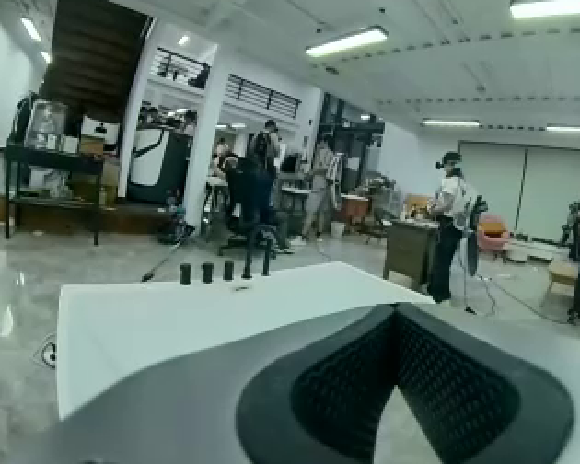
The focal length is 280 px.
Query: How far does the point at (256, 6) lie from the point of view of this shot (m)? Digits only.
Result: 2.63
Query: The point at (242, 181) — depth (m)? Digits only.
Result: 3.11
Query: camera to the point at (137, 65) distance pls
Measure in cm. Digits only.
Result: 356
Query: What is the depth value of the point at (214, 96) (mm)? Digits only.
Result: 3536
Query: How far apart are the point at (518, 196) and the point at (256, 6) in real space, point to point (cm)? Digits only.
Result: 532
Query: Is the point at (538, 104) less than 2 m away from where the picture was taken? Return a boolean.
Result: False
